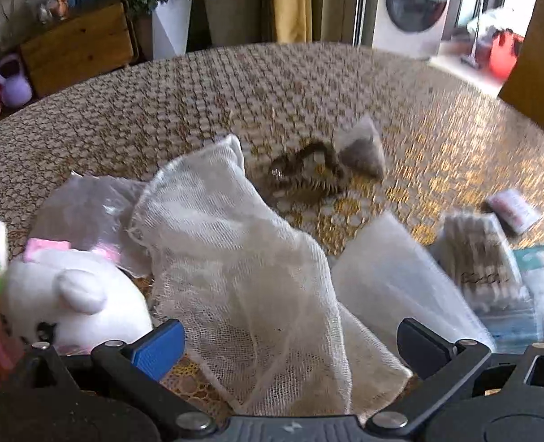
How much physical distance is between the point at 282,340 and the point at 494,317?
151 millimetres

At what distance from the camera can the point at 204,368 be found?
0.688ft

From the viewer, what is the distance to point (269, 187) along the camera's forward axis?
319mm

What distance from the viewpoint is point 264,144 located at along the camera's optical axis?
363 millimetres

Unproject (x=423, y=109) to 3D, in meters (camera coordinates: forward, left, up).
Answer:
(0.413, -0.206, 0.157)

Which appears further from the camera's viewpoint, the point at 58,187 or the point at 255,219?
the point at 58,187

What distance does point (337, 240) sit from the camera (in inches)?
10.92

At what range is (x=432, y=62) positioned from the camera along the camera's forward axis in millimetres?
1743

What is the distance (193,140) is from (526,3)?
106.38 inches

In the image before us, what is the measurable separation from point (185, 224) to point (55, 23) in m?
1.509

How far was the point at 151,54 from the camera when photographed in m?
1.458

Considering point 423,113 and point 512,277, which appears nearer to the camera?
point 512,277

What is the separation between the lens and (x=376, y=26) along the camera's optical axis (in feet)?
4.720

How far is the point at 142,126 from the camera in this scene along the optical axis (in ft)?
1.312

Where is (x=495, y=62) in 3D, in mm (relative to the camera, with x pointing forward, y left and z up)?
(1706, -1469, 1104)

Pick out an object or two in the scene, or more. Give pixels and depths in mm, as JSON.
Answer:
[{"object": "table", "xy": [452, 123], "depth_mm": 397}]

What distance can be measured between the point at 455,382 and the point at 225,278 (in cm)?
18.0

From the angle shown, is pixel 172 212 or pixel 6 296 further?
pixel 172 212
